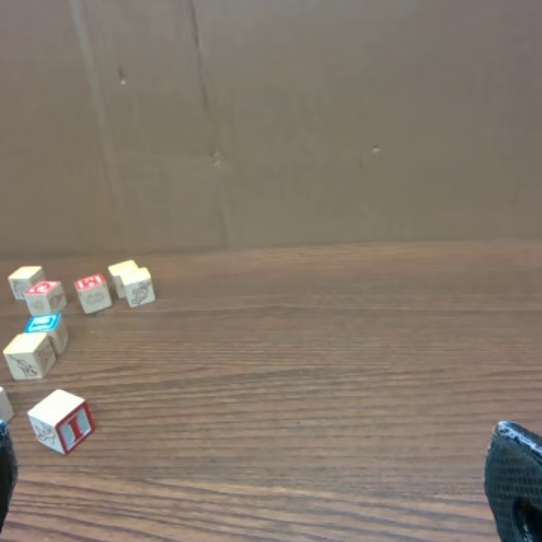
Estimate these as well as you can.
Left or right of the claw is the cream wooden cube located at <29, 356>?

My answer: left.

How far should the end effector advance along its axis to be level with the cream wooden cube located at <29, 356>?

11.2 inches forward.

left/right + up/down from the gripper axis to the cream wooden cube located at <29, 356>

You'd move 7.6 inches left and 7.0 inches down.

